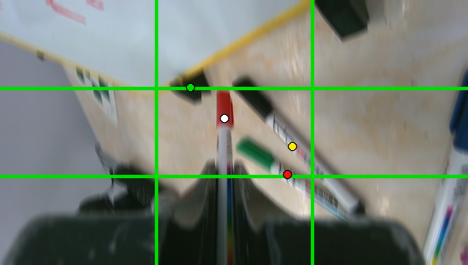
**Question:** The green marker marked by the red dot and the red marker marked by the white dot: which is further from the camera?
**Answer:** green marker

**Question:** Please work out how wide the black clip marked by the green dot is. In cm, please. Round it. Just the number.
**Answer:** 3

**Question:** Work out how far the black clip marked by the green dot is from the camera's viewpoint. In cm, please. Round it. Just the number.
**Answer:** 22

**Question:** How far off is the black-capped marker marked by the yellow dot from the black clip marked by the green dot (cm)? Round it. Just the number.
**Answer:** 11

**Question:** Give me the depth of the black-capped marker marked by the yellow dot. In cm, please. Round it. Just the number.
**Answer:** 19

